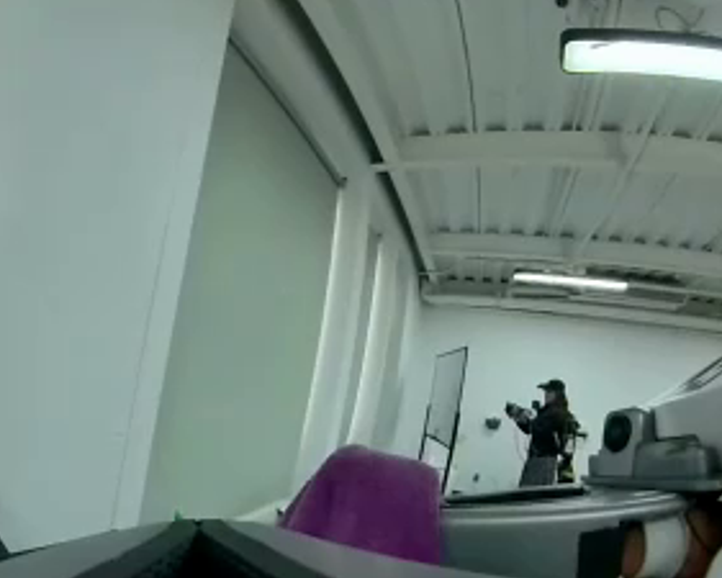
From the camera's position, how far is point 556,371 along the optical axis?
4.954 meters

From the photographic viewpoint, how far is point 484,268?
4950 millimetres

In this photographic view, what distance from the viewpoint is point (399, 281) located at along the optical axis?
4049 millimetres

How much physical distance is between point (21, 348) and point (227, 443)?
1.154 meters

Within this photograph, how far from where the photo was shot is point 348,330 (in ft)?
8.269

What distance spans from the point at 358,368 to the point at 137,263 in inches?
98.19

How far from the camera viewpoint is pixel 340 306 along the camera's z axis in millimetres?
2560

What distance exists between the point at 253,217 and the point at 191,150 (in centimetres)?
66.5

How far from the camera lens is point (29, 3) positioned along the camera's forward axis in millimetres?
502

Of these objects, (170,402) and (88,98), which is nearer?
(88,98)

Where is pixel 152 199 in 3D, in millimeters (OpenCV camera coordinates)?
(-494, -240, 860)

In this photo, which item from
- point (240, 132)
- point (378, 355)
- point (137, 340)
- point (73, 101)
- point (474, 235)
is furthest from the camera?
point (474, 235)

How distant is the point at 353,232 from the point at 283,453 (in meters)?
1.493

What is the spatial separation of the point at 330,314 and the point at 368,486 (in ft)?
7.886

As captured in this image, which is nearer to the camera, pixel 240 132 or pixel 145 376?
pixel 145 376

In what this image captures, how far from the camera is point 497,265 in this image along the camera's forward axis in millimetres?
4879

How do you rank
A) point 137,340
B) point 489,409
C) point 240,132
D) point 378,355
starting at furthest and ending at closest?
point 489,409 > point 378,355 > point 240,132 > point 137,340

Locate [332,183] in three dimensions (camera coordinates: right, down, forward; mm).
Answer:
(-165, -701, 2640)

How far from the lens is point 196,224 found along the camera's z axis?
1.287 metres

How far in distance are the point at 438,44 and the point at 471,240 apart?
8.141 ft

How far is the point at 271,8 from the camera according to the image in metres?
1.481

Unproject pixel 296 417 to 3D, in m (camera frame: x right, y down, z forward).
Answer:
(-0.346, 0.757, 2.221)

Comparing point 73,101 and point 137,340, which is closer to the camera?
point 73,101
